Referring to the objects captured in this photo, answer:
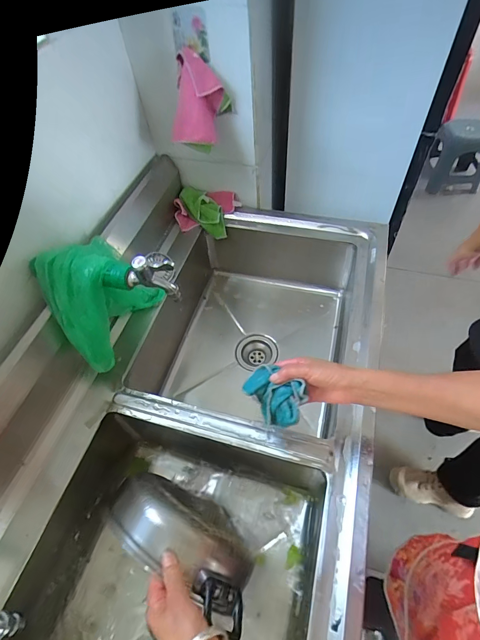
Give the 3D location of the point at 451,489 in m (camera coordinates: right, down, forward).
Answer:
(0.683, 0.547, 1.097)

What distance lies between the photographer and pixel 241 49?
578 millimetres

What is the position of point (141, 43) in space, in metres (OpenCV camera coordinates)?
(-0.185, -0.521, 0.641)

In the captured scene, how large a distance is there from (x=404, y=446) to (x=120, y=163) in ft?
4.17

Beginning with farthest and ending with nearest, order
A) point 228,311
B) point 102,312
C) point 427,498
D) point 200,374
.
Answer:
point 427,498 → point 228,311 → point 200,374 → point 102,312

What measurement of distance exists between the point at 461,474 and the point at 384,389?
36.51 inches

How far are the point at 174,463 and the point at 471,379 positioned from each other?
0.56 meters

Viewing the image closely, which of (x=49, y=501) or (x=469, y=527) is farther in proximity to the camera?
(x=469, y=527)

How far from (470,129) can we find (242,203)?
1456 mm

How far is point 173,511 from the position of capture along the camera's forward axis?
0.46 meters

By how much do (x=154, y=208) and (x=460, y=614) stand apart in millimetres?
962

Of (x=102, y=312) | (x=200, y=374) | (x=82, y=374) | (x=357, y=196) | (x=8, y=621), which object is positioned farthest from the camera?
(x=357, y=196)

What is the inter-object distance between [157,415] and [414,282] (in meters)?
1.56

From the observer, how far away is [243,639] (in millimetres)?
554

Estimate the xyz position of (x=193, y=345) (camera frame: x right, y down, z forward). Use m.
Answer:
(-0.124, 0.067, 0.908)

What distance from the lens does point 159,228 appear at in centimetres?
87.0

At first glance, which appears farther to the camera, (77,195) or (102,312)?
(77,195)

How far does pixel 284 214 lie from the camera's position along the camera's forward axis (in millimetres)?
866

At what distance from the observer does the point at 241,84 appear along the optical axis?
2.115 ft

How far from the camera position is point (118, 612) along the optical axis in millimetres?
569

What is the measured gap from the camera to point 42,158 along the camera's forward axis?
2.010 ft

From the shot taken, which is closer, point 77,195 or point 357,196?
point 77,195

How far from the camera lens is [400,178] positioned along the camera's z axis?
3.859 feet
